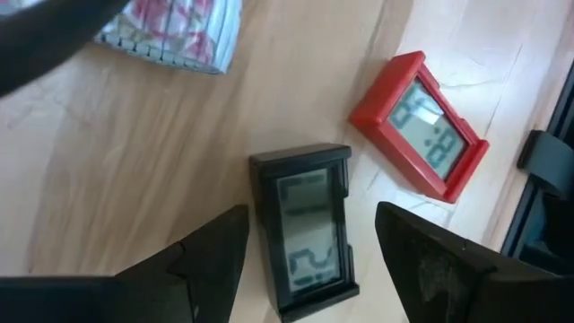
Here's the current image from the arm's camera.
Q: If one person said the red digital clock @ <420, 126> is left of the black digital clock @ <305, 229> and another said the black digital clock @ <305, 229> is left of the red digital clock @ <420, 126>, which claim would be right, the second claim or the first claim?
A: the second claim
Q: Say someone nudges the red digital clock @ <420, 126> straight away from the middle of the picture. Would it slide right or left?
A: right
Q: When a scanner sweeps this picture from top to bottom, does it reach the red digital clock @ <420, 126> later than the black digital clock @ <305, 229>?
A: no
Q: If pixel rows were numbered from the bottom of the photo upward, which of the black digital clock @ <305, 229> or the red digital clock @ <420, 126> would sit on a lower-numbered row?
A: the black digital clock
